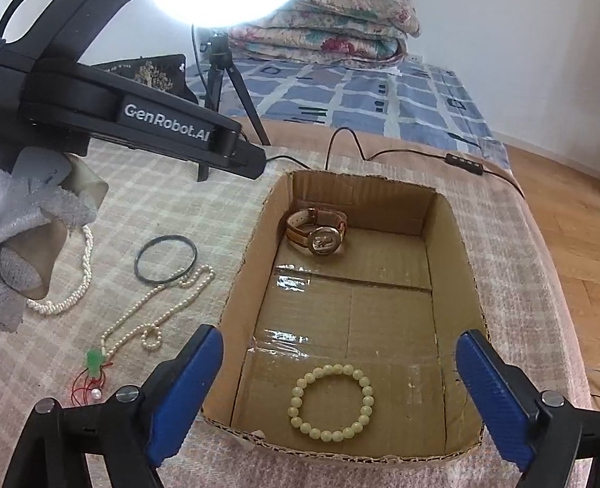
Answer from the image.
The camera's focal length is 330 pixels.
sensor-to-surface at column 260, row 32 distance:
38.2 inches.
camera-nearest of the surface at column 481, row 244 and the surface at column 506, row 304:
The surface at column 506, row 304.
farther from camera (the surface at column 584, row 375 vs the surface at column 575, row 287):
The surface at column 575, row 287.
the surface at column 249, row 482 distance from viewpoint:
6.9 inches.
